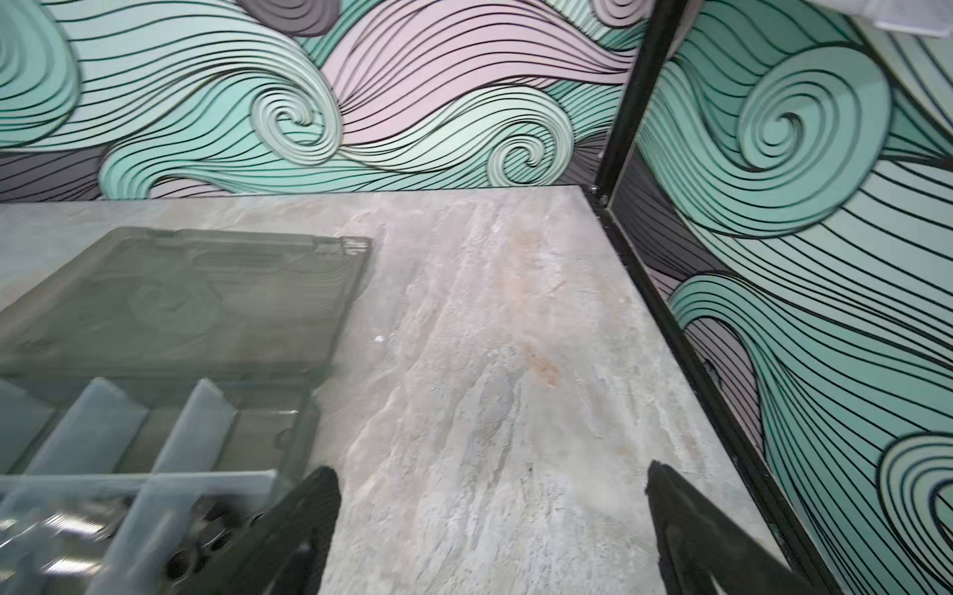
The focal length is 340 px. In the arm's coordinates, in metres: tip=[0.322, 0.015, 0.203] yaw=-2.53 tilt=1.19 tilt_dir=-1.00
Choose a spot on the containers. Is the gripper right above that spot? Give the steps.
Containers: pixel (155, 437)
Where the gripper would land: (459, 561)
Offset right in the picture ≈ -0.250 m
Offset up in the picture ≈ 0.077 m
Picture right, in the arm's axes = (cos(yaw), sin(yaw)) = (cos(-2.53), sin(-2.53)) = (-0.819, -0.574)
Picture up, in the arm's axes = (-sin(yaw), cos(yaw)) = (0.574, -0.819)
Move = offset right * picture right + offset up * picture up = -0.250 * (-0.819, -0.574) + 0.077 * (0.574, -0.819) = (0.249, 0.080) m
Target = tip + move = (0.322, 0.015) + (0.249, 0.080) = (0.571, 0.095) m
Length of the move = sqrt(0.249^2 + 0.080^2) = 0.262 m
Lined up (within 0.02 m)? 0.262 >= 0.02, so no
